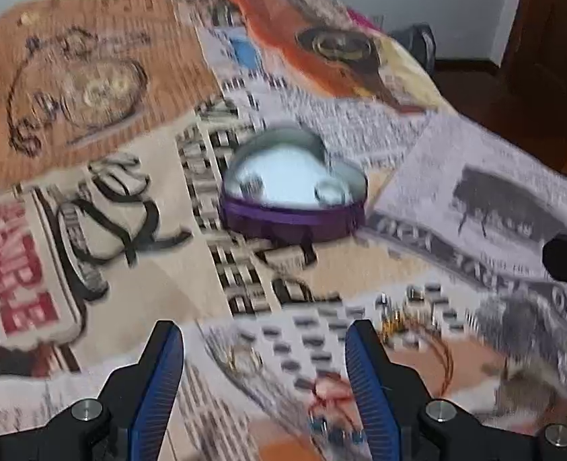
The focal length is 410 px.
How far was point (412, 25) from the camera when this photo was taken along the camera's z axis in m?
1.529

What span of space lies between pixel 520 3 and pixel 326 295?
2204 millimetres

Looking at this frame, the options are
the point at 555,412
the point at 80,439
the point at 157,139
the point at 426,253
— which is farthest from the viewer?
the point at 157,139

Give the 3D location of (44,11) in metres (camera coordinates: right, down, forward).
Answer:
(-0.390, -0.361, 0.528)

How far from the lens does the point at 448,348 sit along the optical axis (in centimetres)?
21.2

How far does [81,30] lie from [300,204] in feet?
1.700

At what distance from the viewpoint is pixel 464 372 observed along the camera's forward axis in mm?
196

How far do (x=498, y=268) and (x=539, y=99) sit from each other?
6.611 ft

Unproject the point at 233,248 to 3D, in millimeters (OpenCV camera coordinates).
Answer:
(-31, 11, 259)

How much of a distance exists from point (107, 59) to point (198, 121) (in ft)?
0.979

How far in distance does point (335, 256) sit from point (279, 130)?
11.4cm

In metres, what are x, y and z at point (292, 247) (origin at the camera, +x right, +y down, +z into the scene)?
(0.006, 0.011, 0.274)

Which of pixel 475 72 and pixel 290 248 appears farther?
pixel 475 72

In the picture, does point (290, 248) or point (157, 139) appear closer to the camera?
point (290, 248)

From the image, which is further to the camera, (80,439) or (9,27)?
(9,27)

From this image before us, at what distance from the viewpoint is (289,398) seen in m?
0.185

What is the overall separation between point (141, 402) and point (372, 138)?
12.95 inches

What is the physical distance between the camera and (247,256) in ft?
0.841

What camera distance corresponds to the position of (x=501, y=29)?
1829mm

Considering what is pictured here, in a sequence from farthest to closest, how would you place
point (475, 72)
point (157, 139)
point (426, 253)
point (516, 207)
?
point (475, 72) → point (157, 139) → point (516, 207) → point (426, 253)

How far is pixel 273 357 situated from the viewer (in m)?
0.204

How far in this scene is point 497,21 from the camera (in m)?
1.826

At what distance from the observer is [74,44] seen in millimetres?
523
